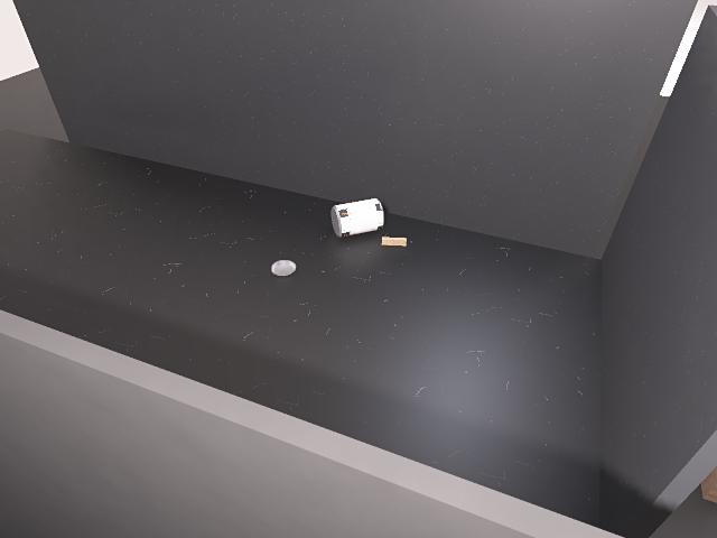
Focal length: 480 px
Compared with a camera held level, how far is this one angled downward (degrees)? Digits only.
40
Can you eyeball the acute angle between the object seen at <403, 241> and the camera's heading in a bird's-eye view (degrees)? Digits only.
87
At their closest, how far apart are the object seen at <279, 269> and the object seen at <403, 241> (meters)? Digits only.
0.208
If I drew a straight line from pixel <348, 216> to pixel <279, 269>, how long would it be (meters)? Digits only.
0.197
